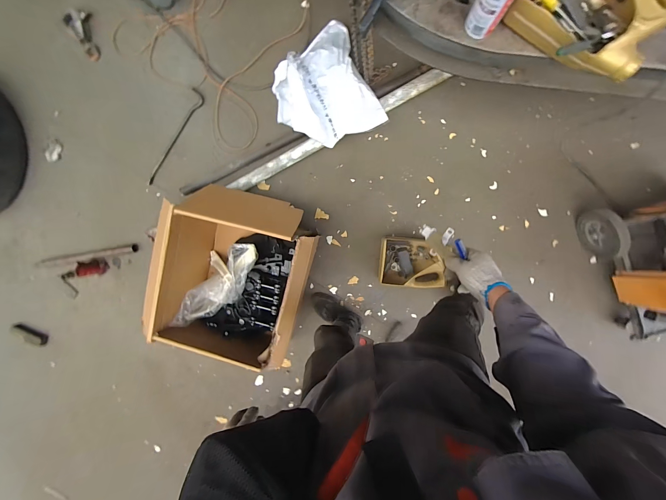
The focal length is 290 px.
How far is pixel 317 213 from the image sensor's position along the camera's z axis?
1.29 meters

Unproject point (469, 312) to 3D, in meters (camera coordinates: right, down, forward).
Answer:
(0.368, 0.169, 0.774)

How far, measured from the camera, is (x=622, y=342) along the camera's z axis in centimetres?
115.0

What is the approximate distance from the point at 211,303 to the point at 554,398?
48.83 inches

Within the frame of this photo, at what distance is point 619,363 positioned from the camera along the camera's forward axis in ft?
3.78

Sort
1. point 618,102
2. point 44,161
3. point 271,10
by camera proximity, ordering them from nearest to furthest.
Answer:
point 618,102, point 271,10, point 44,161

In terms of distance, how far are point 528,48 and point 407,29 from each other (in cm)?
31.8

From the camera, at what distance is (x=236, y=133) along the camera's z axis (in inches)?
51.66

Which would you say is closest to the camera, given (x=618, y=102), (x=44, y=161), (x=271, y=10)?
(x=618, y=102)

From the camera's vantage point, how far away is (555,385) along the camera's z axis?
13.62 inches

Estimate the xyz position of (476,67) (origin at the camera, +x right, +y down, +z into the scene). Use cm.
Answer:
(39.9, -50.8, 79.8)

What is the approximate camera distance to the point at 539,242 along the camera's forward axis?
1.21m

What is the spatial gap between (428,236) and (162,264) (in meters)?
0.93

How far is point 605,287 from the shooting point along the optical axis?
1184 mm

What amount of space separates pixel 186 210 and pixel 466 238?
1.12 meters

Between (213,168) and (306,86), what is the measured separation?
22.60 inches

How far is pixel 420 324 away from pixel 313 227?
723mm

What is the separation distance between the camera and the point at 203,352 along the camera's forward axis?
1.15 metres

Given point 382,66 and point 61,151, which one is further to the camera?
point 61,151

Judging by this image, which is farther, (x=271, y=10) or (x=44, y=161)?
(x=44, y=161)

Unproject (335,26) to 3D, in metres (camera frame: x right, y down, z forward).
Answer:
(0.010, -0.920, 1.179)

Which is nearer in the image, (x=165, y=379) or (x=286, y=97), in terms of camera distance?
(x=286, y=97)

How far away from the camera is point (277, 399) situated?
140.9 centimetres
